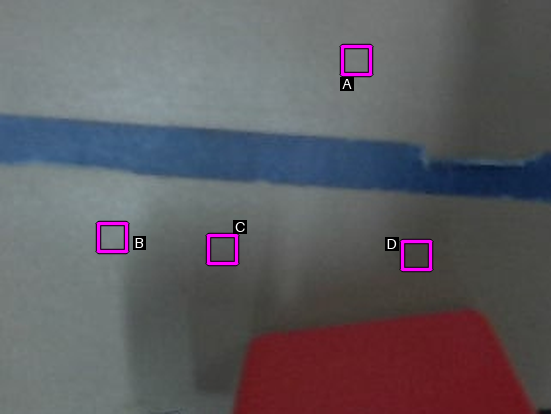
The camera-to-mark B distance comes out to 161 mm.
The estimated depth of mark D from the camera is 159 mm.
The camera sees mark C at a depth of 160 mm.
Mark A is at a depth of 150 mm.
